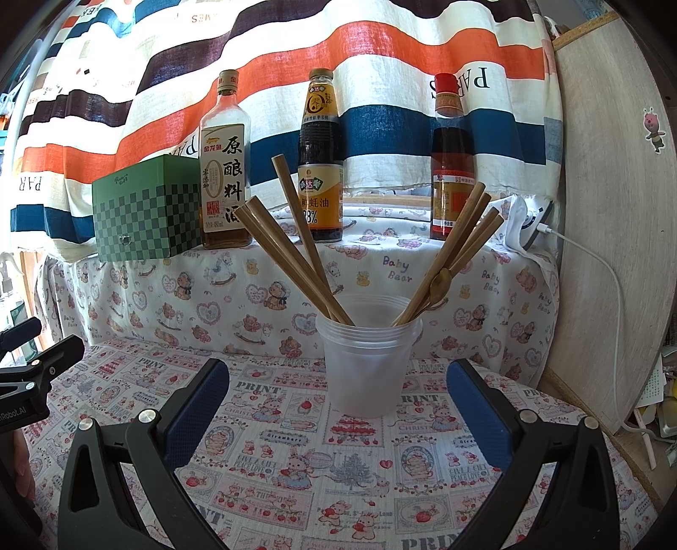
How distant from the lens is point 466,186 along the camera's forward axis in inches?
11.75

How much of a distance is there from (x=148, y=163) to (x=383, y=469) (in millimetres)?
416

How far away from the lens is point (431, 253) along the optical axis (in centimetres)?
29.3

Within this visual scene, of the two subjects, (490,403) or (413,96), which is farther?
(413,96)

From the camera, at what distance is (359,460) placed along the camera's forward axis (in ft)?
0.594

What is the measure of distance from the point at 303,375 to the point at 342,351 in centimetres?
11.7

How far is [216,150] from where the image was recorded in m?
0.270

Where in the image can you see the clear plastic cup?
(368, 356)

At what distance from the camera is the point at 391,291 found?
30.3 cm

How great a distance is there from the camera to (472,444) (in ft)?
0.598

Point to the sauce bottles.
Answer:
(319,161)

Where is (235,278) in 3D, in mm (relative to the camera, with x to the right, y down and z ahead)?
(-128, -9, 306)

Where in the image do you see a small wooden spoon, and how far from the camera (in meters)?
[440,282], 0.191 meters

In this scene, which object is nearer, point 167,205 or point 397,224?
point 167,205

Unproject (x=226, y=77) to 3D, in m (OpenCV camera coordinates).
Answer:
(-0.154, -0.284, 0.244)

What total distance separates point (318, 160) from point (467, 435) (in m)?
0.348

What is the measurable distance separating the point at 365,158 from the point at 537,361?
39.1 centimetres

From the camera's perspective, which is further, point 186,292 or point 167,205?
point 186,292

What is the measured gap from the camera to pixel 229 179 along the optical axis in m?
0.288

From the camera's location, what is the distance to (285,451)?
188 mm
